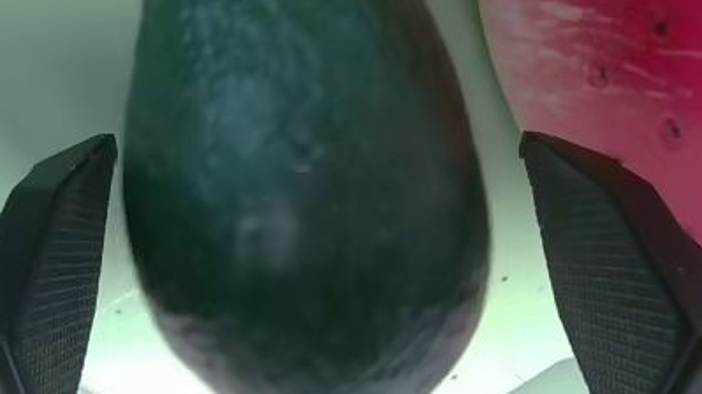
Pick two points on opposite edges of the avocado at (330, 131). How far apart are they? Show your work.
Physical span ≈ 5.8 cm
Opposite edges: (126, 157), (464, 115)
Span in the image = sqrt((464 - 126)^2 + (157 - 115)^2) = 341 px
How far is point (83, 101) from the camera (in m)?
0.134
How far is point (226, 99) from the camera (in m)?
0.104
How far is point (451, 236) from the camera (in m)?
0.110
